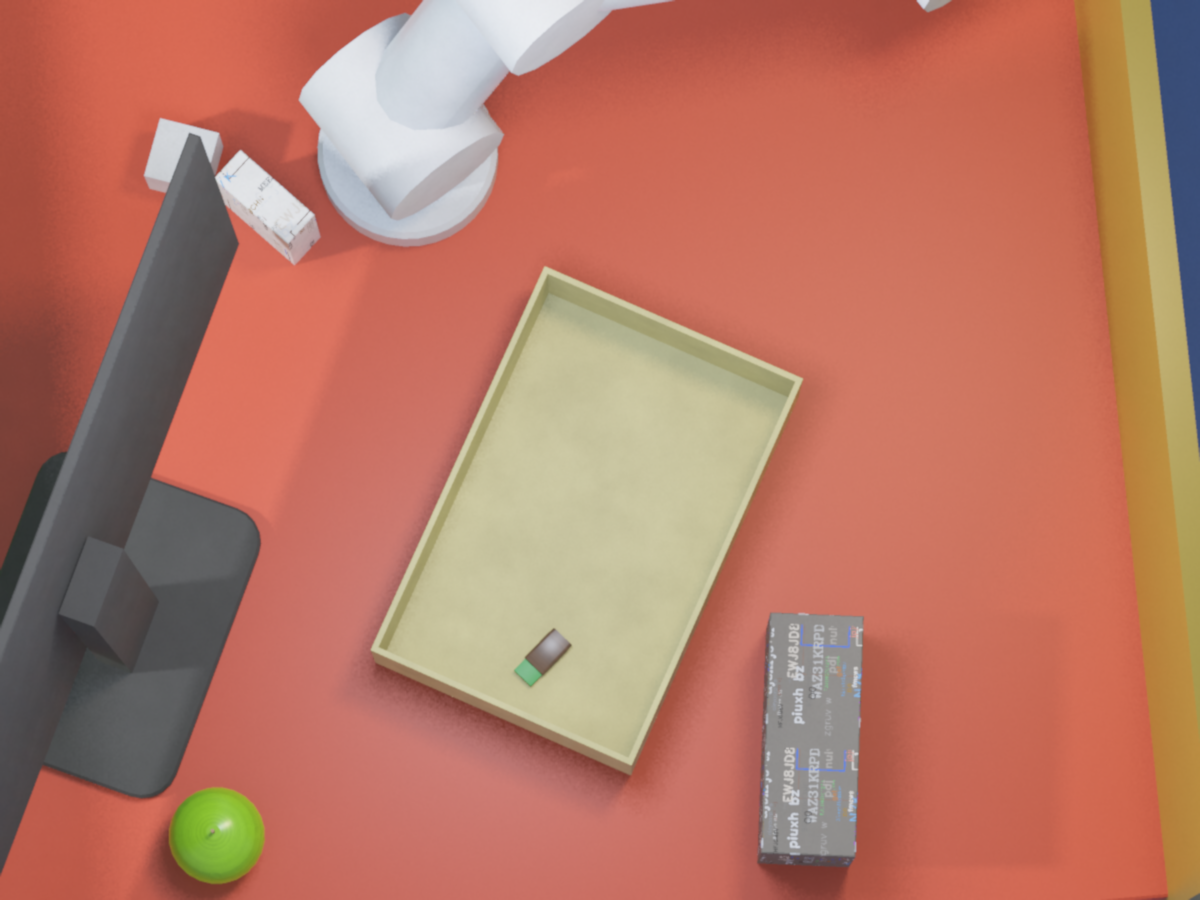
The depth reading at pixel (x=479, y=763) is 3.55 meters.
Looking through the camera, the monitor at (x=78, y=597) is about 3.29 meters away.
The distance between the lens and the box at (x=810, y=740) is 3.46 meters.
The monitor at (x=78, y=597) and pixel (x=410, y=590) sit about 0.33 meters from each other.
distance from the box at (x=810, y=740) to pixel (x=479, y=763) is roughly 0.25 meters
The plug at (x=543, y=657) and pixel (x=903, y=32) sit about 0.53 meters from each other.
